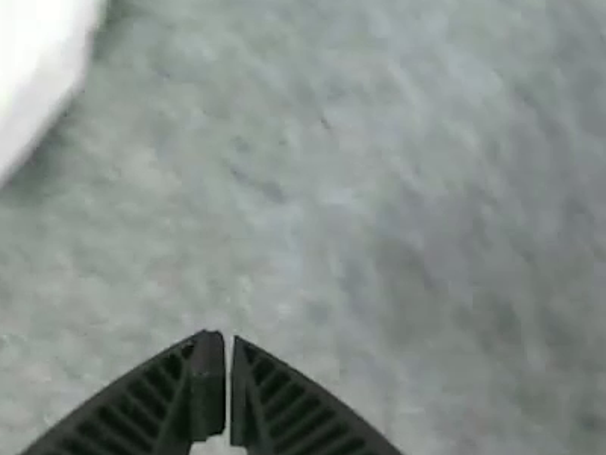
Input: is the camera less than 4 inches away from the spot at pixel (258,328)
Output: No.
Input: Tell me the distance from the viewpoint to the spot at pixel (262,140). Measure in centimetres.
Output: Maybe 21 centimetres.
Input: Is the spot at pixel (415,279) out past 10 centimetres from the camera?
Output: Yes.
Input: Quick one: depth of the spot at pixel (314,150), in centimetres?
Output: About 22 centimetres.
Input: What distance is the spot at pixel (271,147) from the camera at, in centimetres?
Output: 21 centimetres.
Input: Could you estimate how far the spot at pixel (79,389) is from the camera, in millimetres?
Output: I'd estimate 212 millimetres.
